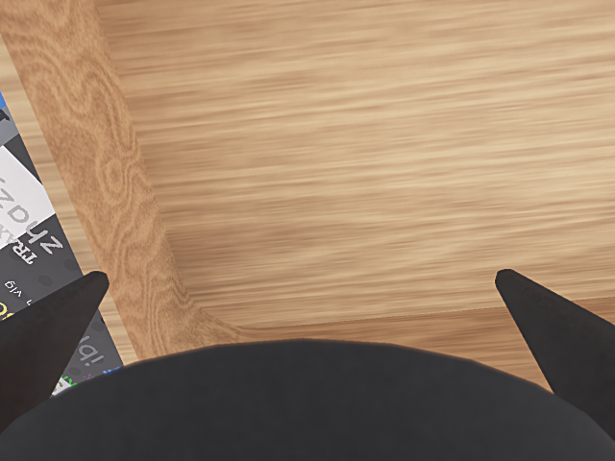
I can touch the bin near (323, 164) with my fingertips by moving 0.8 cm right, 1.5 cm up and 5.5 cm forward.
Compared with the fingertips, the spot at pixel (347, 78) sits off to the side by 1.6 cm right.
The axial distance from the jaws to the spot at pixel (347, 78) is 5.5 cm.
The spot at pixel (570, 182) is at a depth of 15.3 cm.
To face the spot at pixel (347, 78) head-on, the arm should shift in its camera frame up.
